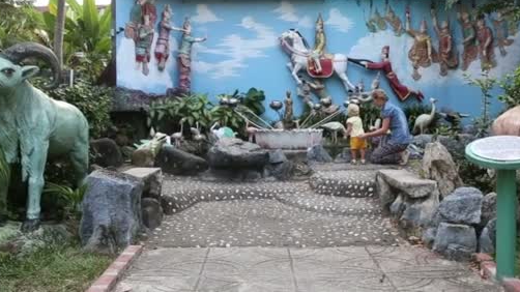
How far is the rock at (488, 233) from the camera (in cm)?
499.6
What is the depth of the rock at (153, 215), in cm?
611.3
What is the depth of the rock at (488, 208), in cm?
519.5
